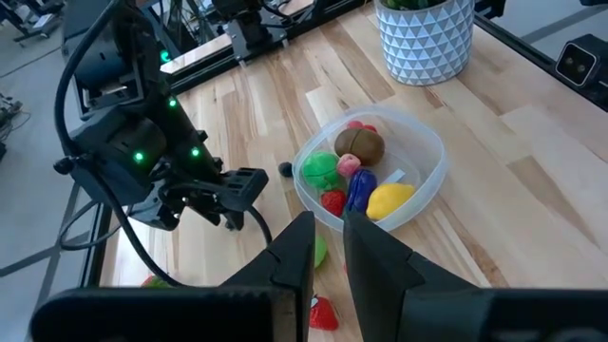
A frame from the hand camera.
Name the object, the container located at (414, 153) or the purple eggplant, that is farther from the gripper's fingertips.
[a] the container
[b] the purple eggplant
[a] the container
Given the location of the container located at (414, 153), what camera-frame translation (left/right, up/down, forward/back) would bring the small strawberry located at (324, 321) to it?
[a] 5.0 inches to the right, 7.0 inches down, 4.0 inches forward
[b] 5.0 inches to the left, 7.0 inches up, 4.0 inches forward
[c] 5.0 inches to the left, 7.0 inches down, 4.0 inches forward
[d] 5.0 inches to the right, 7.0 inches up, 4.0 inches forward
[d] 5.0 inches to the right, 7.0 inches up, 4.0 inches forward
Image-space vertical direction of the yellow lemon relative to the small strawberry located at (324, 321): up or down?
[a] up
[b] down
[a] up
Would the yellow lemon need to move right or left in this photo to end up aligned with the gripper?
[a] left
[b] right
[a] left
